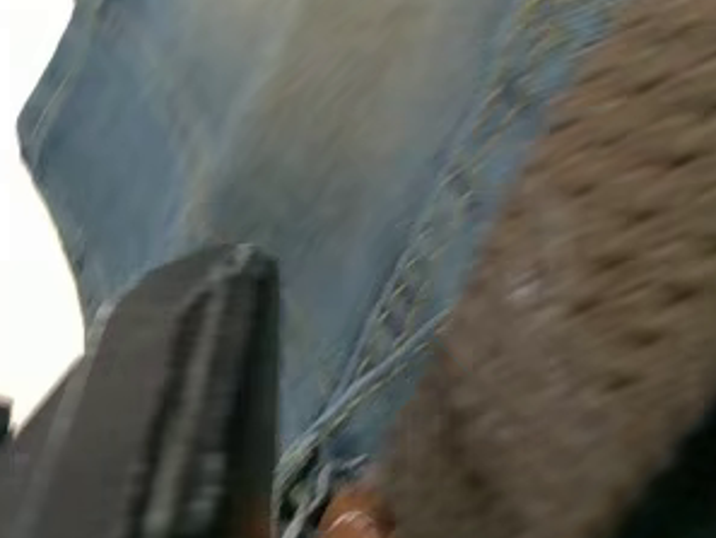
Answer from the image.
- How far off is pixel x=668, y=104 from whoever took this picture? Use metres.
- 0.072 metres.
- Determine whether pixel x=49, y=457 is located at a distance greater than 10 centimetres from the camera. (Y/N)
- N.
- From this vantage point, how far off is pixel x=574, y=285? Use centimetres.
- 7.8 centimetres.
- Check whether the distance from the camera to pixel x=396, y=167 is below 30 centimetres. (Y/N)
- Y.
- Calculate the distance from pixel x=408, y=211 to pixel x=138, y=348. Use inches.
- 3.3 inches.
